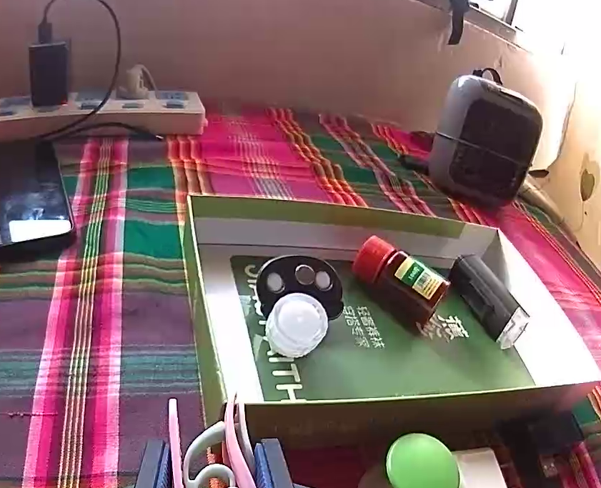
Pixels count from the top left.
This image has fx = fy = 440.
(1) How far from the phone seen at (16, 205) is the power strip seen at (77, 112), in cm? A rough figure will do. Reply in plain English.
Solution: The distance separating the power strip seen at (77, 112) and the phone seen at (16, 205) is roughly 16 cm.
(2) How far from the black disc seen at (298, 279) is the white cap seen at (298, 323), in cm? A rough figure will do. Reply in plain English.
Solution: The distance separating the white cap seen at (298, 323) and the black disc seen at (298, 279) is roughly 3 cm.
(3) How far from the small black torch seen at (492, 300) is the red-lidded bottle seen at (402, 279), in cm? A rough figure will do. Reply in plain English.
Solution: The distance separating the red-lidded bottle seen at (402, 279) and the small black torch seen at (492, 300) is roughly 7 cm.
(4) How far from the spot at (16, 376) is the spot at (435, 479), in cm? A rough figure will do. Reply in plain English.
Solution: The distance separating the spot at (435, 479) and the spot at (16, 376) is roughly 19 cm.
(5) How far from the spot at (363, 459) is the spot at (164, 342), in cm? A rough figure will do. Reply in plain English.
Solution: The distance separating the spot at (164, 342) and the spot at (363, 459) is roughly 11 cm.
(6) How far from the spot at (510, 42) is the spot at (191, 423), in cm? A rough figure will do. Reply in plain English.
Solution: The distance separating the spot at (191, 423) and the spot at (510, 42) is roughly 68 cm.
